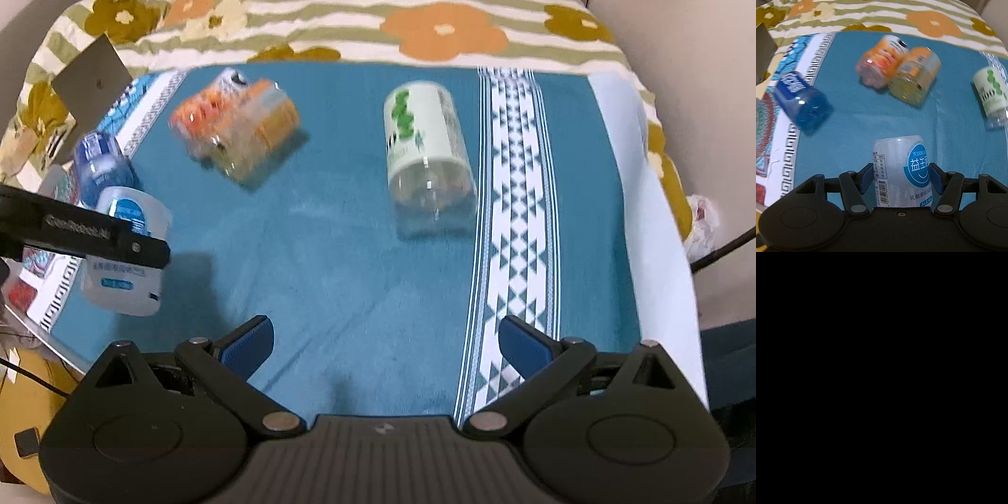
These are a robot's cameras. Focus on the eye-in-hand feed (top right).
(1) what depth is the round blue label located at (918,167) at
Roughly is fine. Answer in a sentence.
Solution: The depth is 0.13 m.
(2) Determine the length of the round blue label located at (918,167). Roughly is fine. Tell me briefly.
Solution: Around 0.04 m long.
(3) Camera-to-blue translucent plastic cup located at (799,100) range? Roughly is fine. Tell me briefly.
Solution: 0.16 m from the camera.
